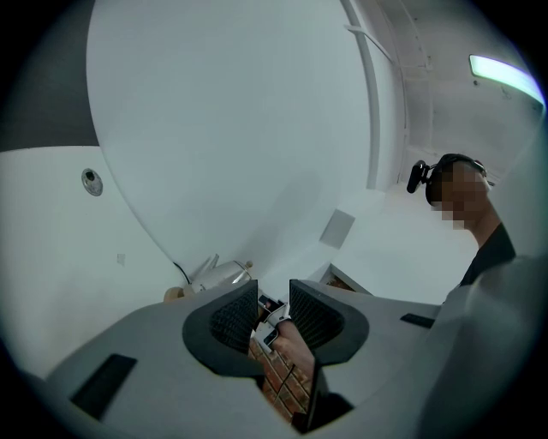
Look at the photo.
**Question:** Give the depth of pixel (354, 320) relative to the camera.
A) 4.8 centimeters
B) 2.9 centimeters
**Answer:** A

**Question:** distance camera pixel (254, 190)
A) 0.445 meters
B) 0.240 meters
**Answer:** A

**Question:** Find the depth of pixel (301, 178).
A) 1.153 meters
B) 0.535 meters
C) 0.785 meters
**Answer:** B

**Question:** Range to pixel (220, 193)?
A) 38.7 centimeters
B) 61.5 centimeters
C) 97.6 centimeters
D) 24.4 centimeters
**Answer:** A

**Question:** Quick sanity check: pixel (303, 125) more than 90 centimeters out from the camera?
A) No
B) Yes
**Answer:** A

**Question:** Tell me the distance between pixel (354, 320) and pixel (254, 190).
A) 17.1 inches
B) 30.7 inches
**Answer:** A

